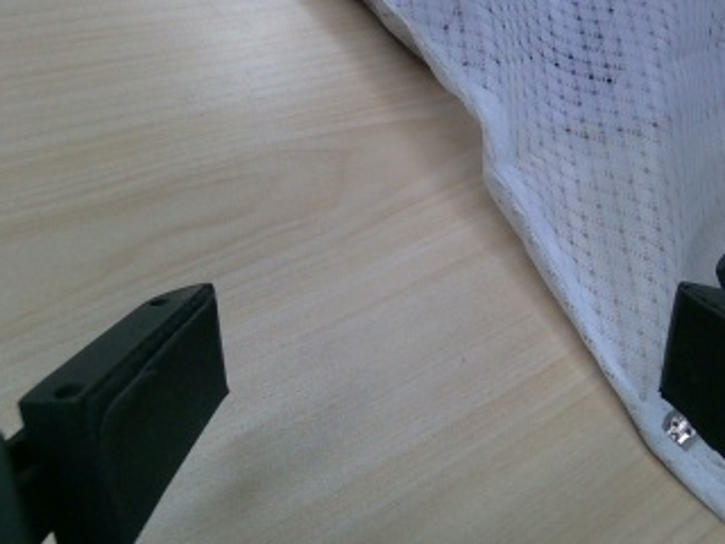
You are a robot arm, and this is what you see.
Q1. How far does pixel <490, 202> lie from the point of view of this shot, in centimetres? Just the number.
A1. 19.4

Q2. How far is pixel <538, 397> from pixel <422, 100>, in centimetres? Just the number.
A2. 13.4

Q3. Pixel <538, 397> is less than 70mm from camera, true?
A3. No

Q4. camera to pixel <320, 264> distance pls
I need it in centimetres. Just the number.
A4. 17.1

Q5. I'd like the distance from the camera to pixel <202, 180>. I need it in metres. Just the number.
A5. 0.181

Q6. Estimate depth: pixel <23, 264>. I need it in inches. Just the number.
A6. 6.3

